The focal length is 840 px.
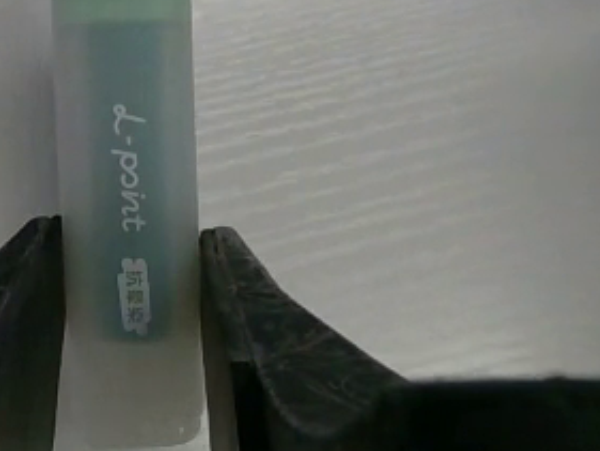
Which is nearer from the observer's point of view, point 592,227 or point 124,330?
point 124,330

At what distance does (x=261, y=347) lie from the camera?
91 mm

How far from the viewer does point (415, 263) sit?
0.198 metres

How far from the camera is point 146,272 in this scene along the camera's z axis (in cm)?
14.0

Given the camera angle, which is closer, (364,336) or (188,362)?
(188,362)

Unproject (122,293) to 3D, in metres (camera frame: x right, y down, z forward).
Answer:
(-0.030, 0.012, 0.140)

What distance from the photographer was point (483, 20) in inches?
7.85

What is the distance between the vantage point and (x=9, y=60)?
0.170m

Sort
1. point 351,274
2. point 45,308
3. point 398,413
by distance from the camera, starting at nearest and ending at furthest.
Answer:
point 398,413 → point 45,308 → point 351,274

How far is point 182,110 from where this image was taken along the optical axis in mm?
141

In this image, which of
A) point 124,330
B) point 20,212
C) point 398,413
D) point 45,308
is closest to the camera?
point 398,413

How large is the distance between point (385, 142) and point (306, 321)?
0.101m

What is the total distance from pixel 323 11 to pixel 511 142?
2.11 inches

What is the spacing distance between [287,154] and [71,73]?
0.065m

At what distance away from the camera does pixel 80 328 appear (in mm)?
142

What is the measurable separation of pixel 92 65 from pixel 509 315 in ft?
0.387

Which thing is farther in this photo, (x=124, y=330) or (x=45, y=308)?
(x=124, y=330)

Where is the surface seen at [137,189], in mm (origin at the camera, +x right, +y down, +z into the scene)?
(-27, -6, 137)

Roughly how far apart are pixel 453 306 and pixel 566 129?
5.0 cm

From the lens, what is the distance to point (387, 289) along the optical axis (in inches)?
7.73

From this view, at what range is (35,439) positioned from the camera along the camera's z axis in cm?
10.9

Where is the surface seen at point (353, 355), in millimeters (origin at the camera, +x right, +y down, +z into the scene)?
(5, 13, 90)
